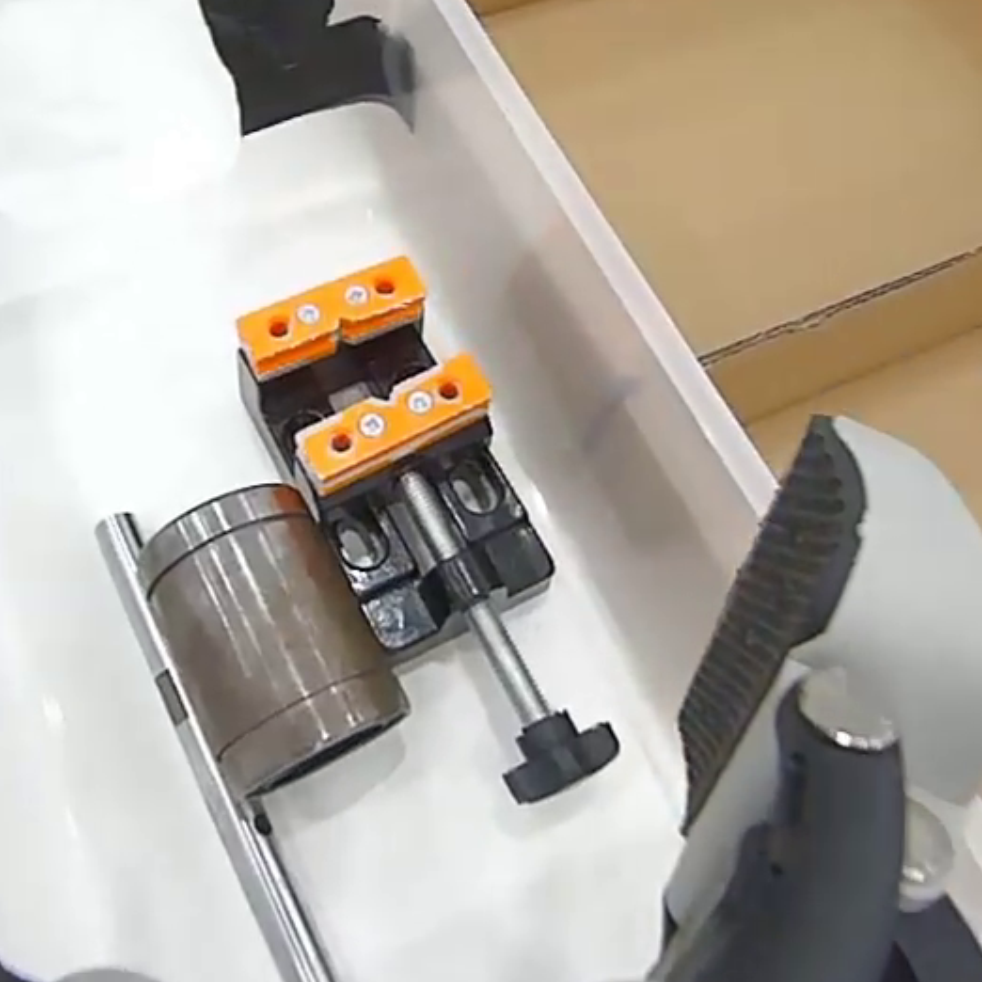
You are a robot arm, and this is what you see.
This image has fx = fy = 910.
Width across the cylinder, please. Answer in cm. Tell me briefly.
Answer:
Just about 5.0 centimeters.
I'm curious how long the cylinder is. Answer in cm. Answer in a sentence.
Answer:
That's around 7.2 centimeters.
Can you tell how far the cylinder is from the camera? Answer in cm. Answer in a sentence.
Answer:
It's roughly 22.5 centimeters from the lens.
